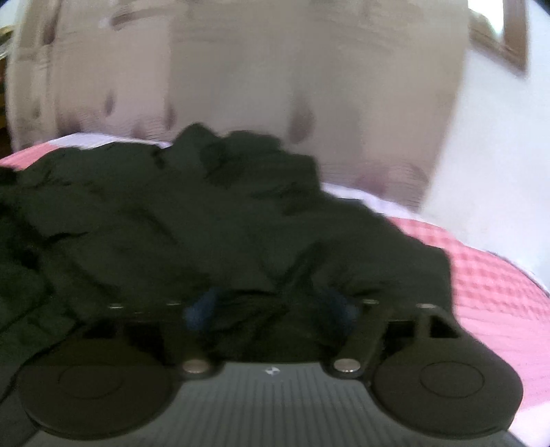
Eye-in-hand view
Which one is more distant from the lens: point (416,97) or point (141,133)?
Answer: Between point (141,133) and point (416,97), the one that lies farther from the camera is point (141,133).
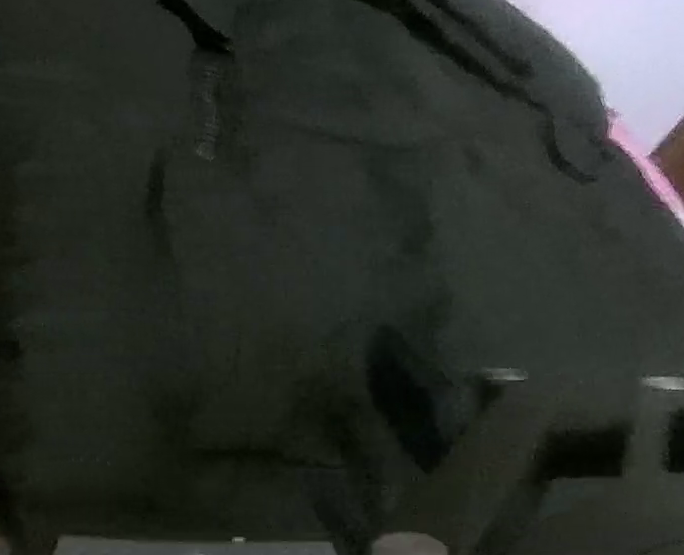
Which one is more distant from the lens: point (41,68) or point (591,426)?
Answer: Between point (591,426) and point (41,68), the one that lies farther from the camera is point (41,68).
